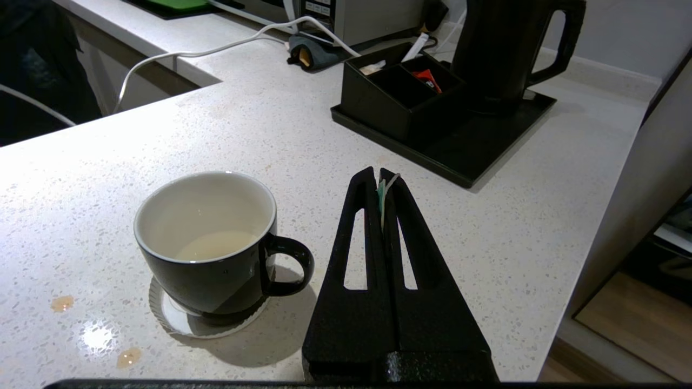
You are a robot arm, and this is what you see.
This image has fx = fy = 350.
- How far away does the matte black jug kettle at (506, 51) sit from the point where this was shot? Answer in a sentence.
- The camera is 20.5 inches from the matte black jug kettle at (506, 51).
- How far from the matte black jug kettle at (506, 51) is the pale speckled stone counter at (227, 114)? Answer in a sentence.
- It comes to 16.6 inches.
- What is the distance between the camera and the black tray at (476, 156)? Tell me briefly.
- About 19.0 inches from the camera.
